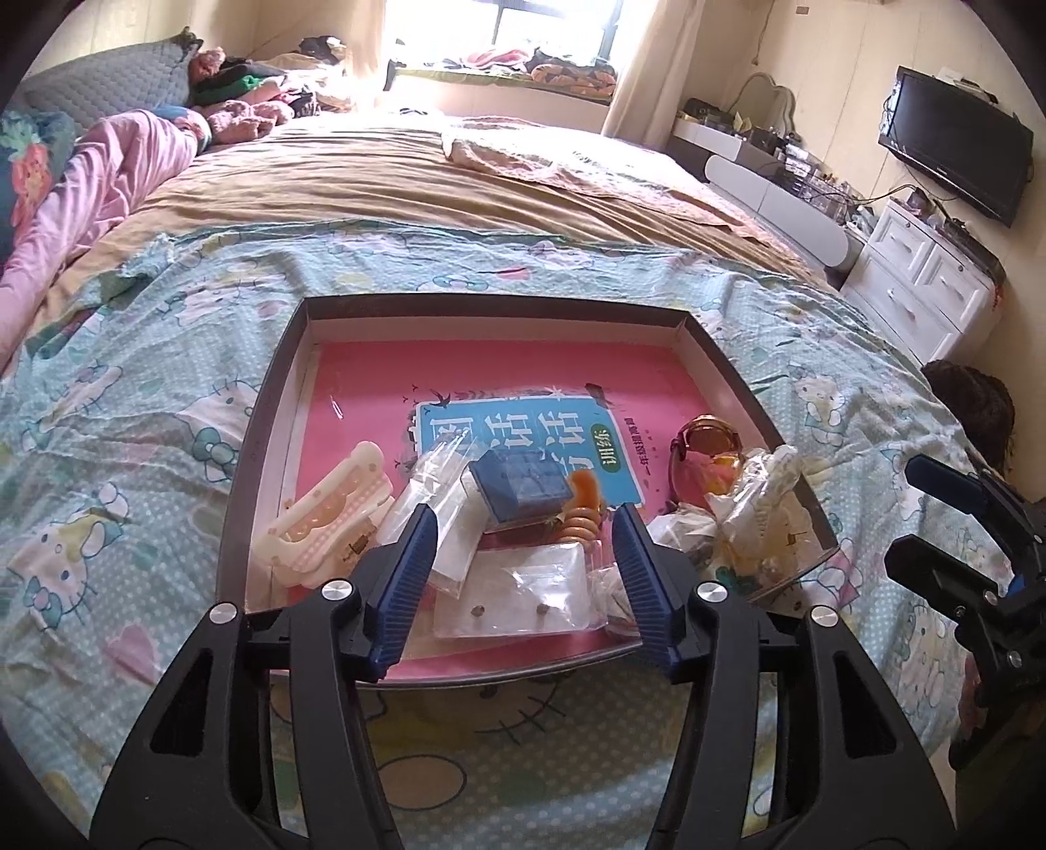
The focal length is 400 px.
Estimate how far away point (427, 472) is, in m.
0.180
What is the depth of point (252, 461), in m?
0.156
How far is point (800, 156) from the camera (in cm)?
142.0
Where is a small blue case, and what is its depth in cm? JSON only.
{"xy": [524, 488], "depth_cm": 16.9}
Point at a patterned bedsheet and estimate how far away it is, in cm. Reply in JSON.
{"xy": [187, 352], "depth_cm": 23.2}
